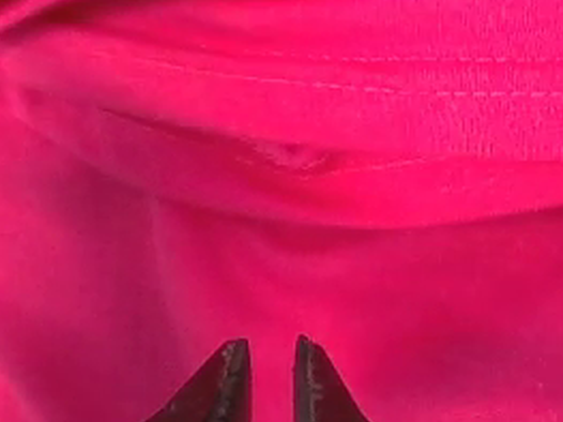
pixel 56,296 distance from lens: 8.7 in
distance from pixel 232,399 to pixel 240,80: 2.7 in
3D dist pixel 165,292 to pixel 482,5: 4.2 in
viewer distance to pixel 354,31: 6.3 in
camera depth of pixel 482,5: 5.9 in
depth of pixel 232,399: 4.9 in
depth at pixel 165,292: 8.3 in
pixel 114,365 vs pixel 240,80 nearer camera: pixel 240,80
